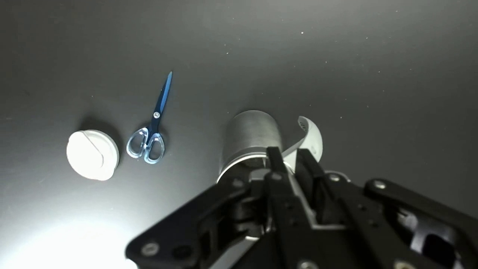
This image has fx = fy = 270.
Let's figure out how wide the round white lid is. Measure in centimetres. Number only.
9.0

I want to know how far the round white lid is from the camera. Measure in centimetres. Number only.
46.9

